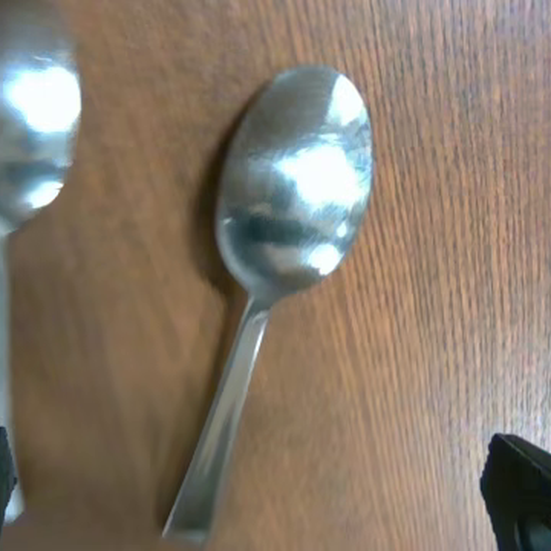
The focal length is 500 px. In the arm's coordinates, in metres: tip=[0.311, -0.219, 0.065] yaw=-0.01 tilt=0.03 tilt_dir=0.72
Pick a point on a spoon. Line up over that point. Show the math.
Spoon: pixel (297, 176)
Spot straight below the gripper: (239, 291)
Offset right in the image ≈ 0.017 m
Offset up in the image ≈ 0.039 m
Image right, in the arm's axes = (cos(yaw), sin(yaw)) = (cos(-0.01), sin(-0.01)) = (1.000, -0.010)
Image up, in the arm's axes = (-sin(yaw), cos(yaw)) = (0.010, 1.000)
Move = offset right * image right + offset up * image up = 0.017 * (1.000, -0.010) + 0.039 * (0.010, 1.000) = (0.017, 0.039) m
Target = tip + move = (0.311, -0.219) + (0.017, 0.039) = (0.328, -0.180) m
Distance to move = sqrt(0.017^2 + 0.039^2) = 0.043 m
Lined up to begin with (within 0.02 m)? 0.043 >= 0.02, so no
